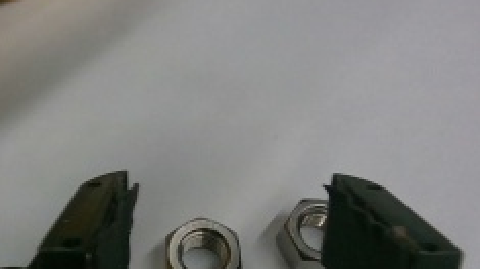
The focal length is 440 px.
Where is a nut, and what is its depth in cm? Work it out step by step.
Pixel: (201, 235)
Edge pixels: (168, 260), (240, 260)
Size in the image = 240 - 168 = 72 px
Real size: about 2.0 cm
Depth = focal length * real size / size in the image = 440 * 2.0 / 72 = 12.2 cm
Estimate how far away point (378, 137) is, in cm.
15.8
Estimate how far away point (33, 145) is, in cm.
14.9
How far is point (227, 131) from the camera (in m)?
0.16
